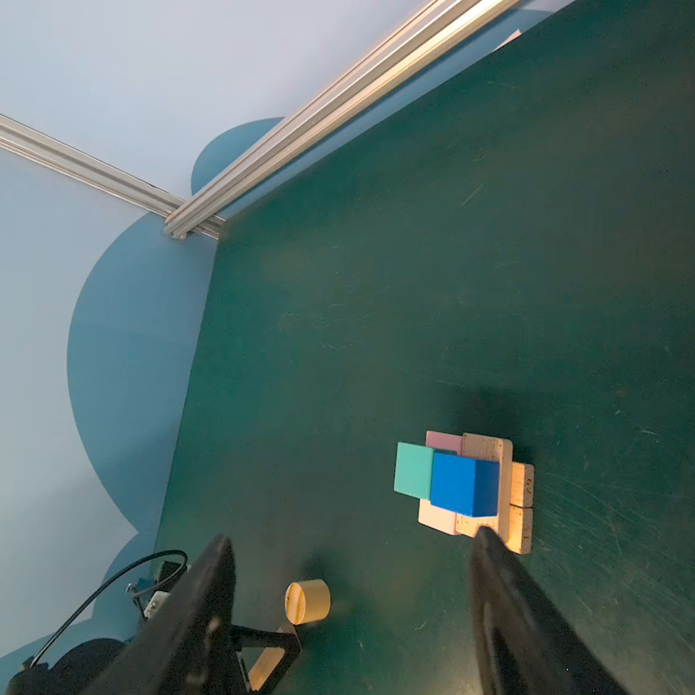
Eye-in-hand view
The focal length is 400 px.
**In the camera view, does sliding the tan cylinder @ x=307, y=595 toward the pink bar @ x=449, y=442 mean moving it right or left?**
Right.

**If you walked around to the far side and faced the camera, would the teal cube @ x=414, y=457 be on your left or right relative to the tan cylinder @ x=307, y=595?**
Left.

**Which way, right or left, would I slide the gripper in a photo edit to move it toward the pink bar?**
Right.

